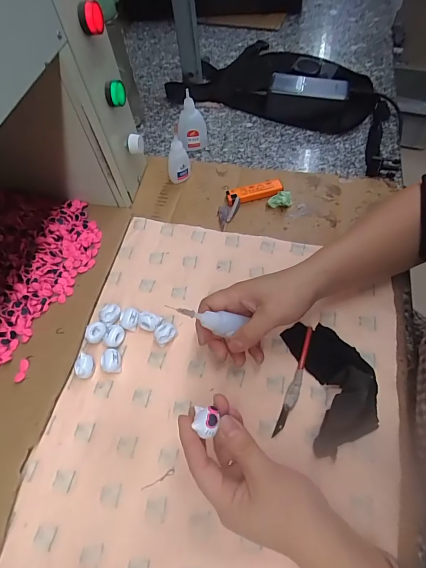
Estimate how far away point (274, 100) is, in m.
0.57
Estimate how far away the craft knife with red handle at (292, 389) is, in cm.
36.2
